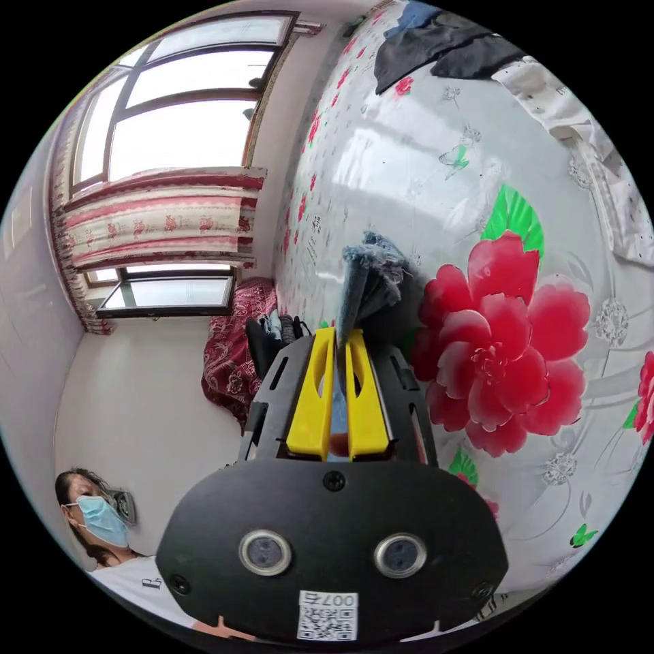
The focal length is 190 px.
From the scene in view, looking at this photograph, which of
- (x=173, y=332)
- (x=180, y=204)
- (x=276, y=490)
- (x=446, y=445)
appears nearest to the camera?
(x=276, y=490)

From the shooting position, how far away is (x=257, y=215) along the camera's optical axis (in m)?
1.396

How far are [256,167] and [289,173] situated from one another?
27.4cm

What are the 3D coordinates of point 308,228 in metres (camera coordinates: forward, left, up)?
(0.773, 0.087, 0.466)

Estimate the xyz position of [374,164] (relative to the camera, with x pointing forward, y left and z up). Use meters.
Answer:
(0.302, -0.098, 0.356)

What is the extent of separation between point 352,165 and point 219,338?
154.8 centimetres

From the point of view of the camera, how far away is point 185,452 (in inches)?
43.68

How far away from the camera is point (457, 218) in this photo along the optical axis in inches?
6.56

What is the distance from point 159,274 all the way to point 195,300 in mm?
672

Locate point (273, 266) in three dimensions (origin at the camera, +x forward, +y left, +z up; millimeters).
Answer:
(1800, 543, 669)

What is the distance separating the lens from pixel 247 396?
131.6cm

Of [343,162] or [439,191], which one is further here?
[343,162]

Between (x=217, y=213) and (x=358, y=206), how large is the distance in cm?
147.4

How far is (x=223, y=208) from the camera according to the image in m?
1.227

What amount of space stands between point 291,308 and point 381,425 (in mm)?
1051

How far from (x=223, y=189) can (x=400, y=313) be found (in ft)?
5.455

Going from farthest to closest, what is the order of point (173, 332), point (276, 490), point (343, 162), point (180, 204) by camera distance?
point (173, 332) > point (180, 204) > point (343, 162) > point (276, 490)

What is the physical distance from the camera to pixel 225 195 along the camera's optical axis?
1158mm

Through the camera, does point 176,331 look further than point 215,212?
Yes

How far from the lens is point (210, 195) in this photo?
110.1 centimetres

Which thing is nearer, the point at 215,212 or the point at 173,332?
the point at 215,212

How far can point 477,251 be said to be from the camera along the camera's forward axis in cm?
15.0

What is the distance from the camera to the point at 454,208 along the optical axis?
0.551ft
